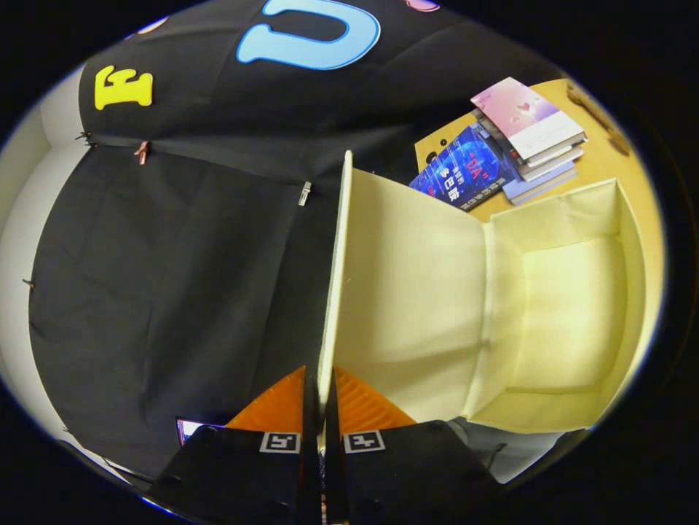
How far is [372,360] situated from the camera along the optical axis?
0.17 m

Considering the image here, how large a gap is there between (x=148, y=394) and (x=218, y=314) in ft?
1.50

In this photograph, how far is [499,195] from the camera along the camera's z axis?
1.302 feet

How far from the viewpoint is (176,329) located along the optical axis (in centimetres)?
57.3

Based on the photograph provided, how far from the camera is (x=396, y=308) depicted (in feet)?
0.60

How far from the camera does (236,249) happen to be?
705 mm

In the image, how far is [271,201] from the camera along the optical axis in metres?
0.78

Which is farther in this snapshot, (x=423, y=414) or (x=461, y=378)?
(x=461, y=378)

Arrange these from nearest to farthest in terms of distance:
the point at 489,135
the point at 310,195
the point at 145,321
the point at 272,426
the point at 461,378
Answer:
the point at 272,426, the point at 461,378, the point at 489,135, the point at 145,321, the point at 310,195

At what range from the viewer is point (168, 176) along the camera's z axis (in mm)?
615

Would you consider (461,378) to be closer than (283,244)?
Yes

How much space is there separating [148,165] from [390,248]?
0.95 m

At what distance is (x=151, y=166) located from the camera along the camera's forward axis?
0.58 m

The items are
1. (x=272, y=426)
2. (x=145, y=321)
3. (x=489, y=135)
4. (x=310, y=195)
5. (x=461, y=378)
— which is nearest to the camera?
(x=272, y=426)

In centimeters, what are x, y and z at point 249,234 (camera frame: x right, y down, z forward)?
(-32.5, -10.9, 73.0)

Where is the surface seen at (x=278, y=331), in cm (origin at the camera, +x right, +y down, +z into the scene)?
(-22.9, 25.9, 72.9)

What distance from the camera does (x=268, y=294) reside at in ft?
2.40

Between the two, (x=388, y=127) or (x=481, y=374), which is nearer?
(x=481, y=374)

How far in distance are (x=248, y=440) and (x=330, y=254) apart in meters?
0.80

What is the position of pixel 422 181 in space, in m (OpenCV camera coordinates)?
(0.198, -0.243, 0.581)

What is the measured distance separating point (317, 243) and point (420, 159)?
489mm

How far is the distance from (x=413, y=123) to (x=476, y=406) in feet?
2.68

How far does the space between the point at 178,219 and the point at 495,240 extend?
83.6 cm
